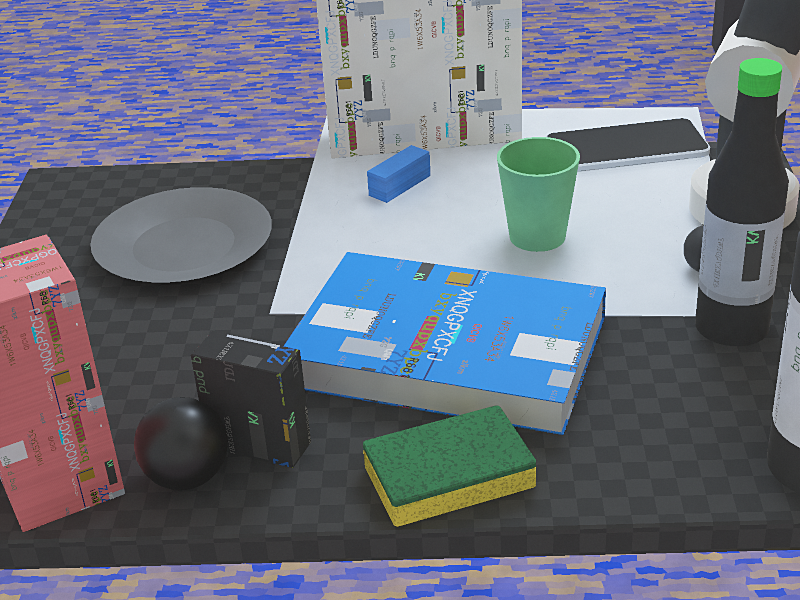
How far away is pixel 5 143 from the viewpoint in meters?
3.143

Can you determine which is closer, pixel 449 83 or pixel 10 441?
pixel 10 441

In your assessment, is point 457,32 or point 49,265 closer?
point 49,265

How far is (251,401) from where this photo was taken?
3.078ft

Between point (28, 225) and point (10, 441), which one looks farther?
point (28, 225)

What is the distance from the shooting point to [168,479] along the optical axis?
916mm

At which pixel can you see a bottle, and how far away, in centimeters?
(744, 216), 98.6 centimeters

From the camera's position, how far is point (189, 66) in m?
3.458

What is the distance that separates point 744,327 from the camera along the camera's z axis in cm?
104.3

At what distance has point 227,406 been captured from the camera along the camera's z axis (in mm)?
951

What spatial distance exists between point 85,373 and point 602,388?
0.397 m

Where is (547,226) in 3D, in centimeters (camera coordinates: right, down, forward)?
(13.2, -6.6, 116.7)

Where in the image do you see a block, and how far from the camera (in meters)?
[398, 173], 1.270 meters

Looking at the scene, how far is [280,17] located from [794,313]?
3.025 meters

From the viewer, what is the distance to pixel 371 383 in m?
1.011

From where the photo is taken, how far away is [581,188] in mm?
1276

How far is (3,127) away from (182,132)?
0.461 meters

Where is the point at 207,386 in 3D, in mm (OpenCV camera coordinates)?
(-140, 63, 948)

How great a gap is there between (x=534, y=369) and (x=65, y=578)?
3.890 ft
